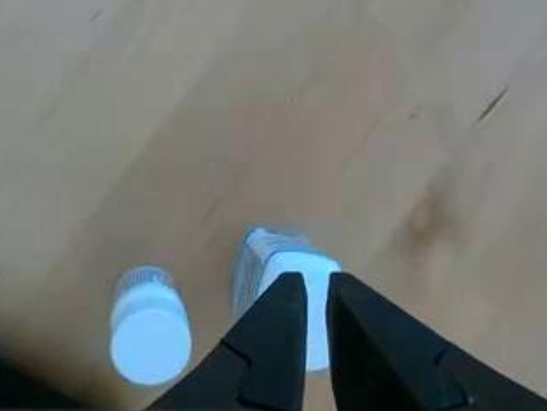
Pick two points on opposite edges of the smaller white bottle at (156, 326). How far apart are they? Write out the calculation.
Physical size ≈ 3.1 cm
Opposite edges: (110, 326), (187, 326)
Apparent size = 187 - 110 = 77 px
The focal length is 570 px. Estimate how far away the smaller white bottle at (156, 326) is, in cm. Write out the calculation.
Depth = focal length · physical size / apparent size = 570 · 3.1 / 77 = 22.9 cm
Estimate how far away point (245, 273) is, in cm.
28.4
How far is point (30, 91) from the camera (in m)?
0.264
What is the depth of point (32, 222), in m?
0.275
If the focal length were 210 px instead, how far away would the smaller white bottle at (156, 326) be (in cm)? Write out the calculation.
Depth = focal length · physical size / apparent size = 210 · 3.1 / 77 = 8.5 cm
